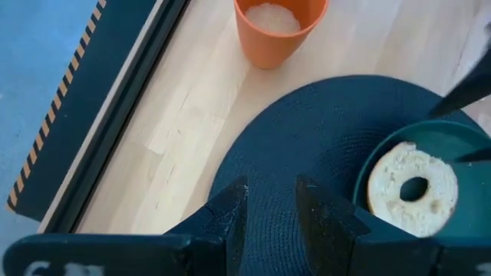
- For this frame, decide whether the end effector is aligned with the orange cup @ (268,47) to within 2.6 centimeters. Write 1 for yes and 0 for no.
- 0
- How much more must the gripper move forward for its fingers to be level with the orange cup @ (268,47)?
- 14.1 centimeters
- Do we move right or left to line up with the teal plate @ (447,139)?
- right
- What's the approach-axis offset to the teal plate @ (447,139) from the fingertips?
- 17.0 centimeters
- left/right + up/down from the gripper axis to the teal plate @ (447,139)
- 21.9 centimeters to the right, 3.9 centimeters down
